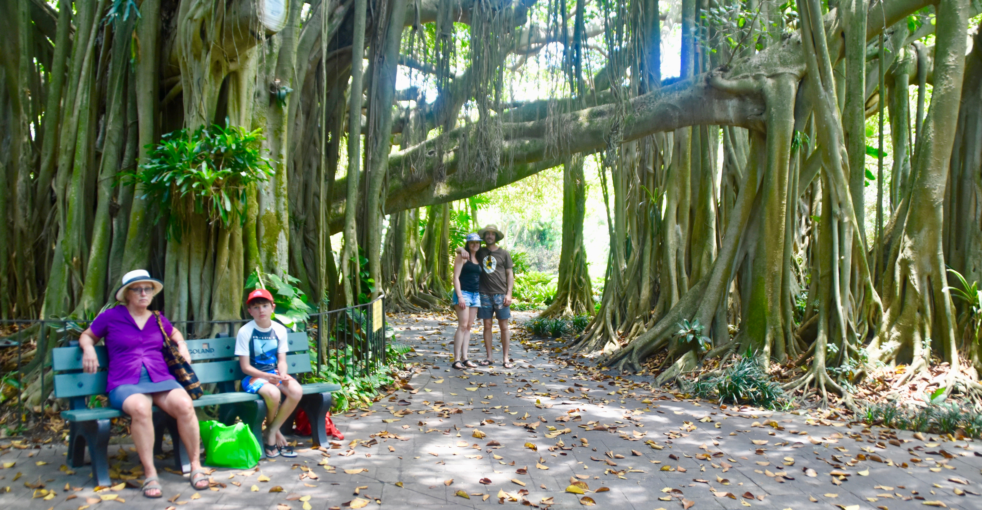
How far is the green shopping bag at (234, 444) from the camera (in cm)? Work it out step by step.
Opposite edges: (204, 447), (261, 448)
True size ≈ 30.5 cm
Size in the image = √((261 - 204)² + (448 - 447)²) = 57 px
Focal length ≈ 700 px
Depth = focal length · true size / size in the image = 700 · 30.5 / 57 = 374.6 cm
